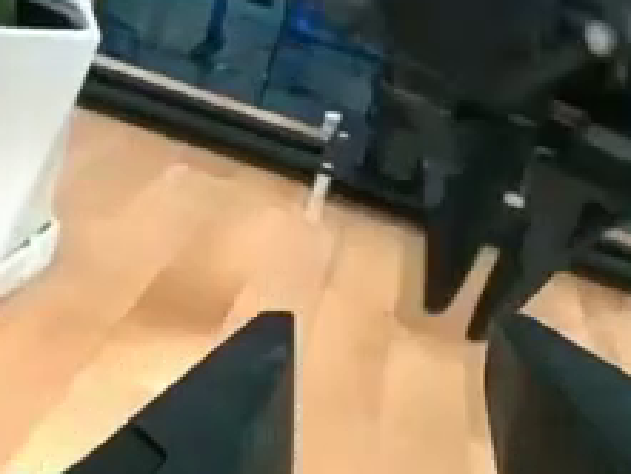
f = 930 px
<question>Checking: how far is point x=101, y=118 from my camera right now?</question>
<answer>Close to 75.6 cm.</answer>
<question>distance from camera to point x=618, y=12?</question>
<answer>I'd say 21.9 cm.</answer>
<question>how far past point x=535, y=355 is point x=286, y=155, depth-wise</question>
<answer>Something like 68.6 cm.</answer>
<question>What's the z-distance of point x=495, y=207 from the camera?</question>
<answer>Estimated at 29.0 cm.</answer>
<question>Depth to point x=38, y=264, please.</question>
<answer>Looks like 48.5 cm.</answer>
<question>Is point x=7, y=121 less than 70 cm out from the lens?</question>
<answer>Yes.</answer>
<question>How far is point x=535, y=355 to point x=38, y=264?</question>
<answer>Just about 42.8 cm.</answer>
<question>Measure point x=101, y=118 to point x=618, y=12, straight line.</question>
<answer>Approximately 59.3 cm.</answer>
